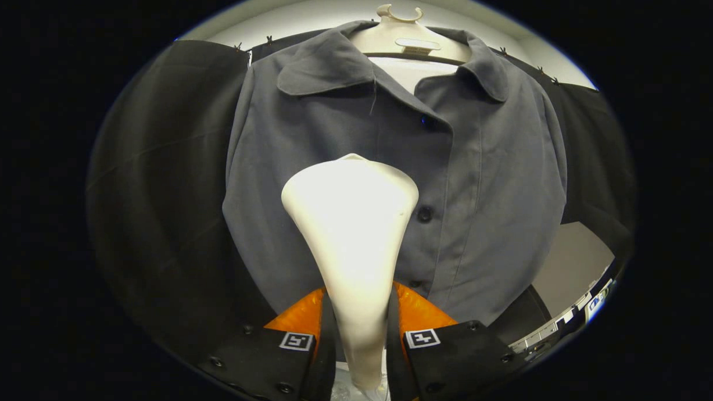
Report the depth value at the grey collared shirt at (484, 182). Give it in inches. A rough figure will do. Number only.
6
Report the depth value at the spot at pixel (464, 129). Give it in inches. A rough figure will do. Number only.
6
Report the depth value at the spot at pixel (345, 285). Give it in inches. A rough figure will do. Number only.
4
